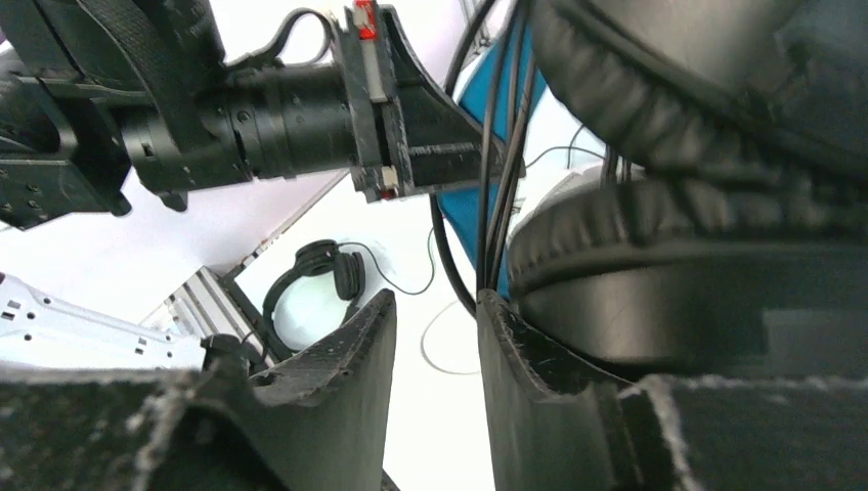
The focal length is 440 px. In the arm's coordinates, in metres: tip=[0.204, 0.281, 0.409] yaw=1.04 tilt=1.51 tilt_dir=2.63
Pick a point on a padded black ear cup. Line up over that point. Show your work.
Padded black ear cup: at (655, 276)
Where the gripper would land: (555, 476)
Gap right in the picture ≈ 0.061 m
Gap up in the picture ≈ -0.025 m, after correcting for the viewing angle (in raw pixels, the point is above the landing spot)
Picture right, in the arm's axes = (cos(yaw), sin(yaw)) = (cos(1.04), sin(1.04)) = (0.506, 0.862)
Picture up, in the arm's axes = (-sin(yaw), cos(yaw)) = (-0.862, 0.506)
Move = gap right · picture right + gap up · picture up = 0.061 · (0.506, 0.862) + (-0.025) · (-0.862, 0.506) = (0.052, 0.040) m
Goal = tip + move = (0.204, 0.281) + (0.052, 0.040) = (0.256, 0.321) m
Length of the move = √(0.052² + 0.040²) = 0.066 m
Lined up before moving (within 0.02 m)? 0.066 ≥ 0.02, so no
